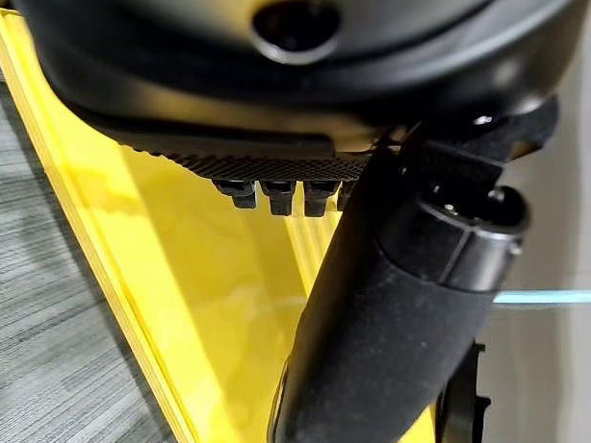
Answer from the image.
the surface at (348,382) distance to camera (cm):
7.9
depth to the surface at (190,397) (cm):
53.3
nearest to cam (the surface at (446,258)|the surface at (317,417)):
surface at (446,258)
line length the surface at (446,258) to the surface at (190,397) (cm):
61.2
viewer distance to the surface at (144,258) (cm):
49.4
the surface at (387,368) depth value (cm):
7.3
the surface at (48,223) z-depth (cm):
54.2
